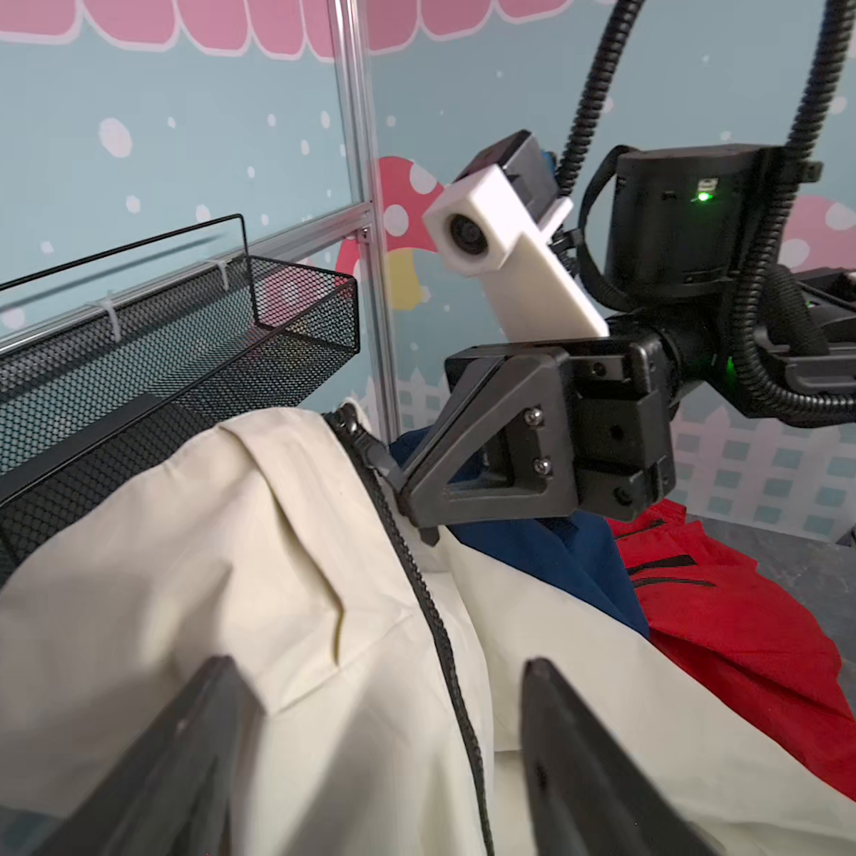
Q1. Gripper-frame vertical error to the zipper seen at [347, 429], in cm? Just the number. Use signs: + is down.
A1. -0.5

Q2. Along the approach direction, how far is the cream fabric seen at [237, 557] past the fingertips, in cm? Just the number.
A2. 3.0

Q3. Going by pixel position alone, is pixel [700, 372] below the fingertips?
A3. no

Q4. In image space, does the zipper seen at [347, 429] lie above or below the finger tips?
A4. above

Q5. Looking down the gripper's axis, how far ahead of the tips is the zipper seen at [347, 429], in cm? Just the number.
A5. 9.1

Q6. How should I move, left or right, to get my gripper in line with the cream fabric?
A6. left

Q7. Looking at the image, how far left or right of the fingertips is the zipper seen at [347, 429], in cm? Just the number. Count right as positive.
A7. -1.0

